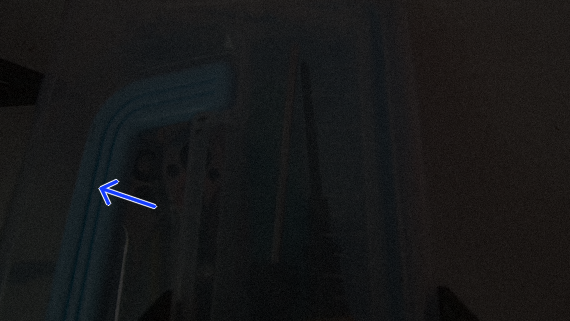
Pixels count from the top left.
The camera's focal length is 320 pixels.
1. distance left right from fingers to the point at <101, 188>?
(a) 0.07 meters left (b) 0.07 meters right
(a) 0.07 meters left
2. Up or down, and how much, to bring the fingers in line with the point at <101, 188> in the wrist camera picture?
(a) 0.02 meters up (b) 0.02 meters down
(a) 0.02 meters up
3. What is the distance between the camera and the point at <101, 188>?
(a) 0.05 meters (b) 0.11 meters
(b) 0.11 meters
